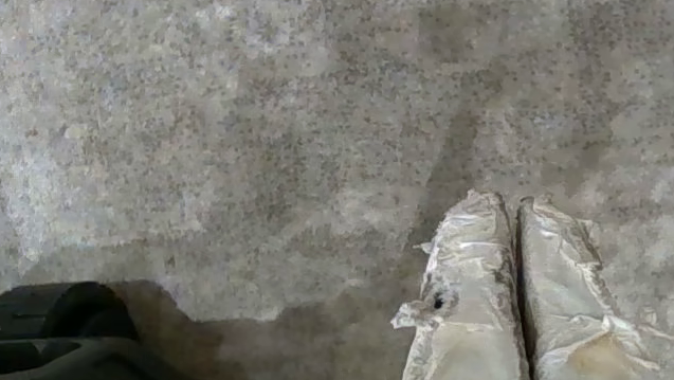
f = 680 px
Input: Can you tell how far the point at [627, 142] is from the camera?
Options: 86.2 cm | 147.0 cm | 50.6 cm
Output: 50.6 cm
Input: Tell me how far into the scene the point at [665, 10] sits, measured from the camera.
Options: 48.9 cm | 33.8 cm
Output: 48.9 cm
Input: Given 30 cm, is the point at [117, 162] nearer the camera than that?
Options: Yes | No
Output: No
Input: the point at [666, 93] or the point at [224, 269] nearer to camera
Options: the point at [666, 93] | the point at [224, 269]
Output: the point at [666, 93]
